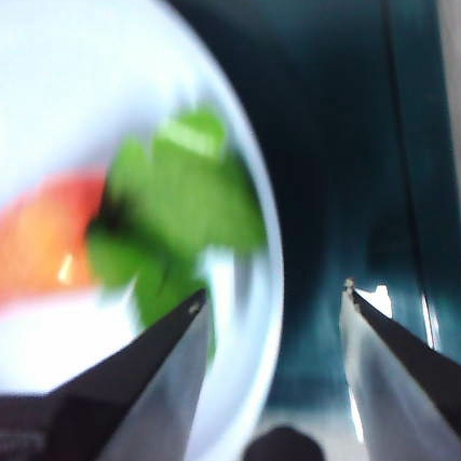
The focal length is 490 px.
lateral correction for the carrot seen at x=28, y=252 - left
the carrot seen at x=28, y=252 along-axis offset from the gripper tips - 2.9 centimetres
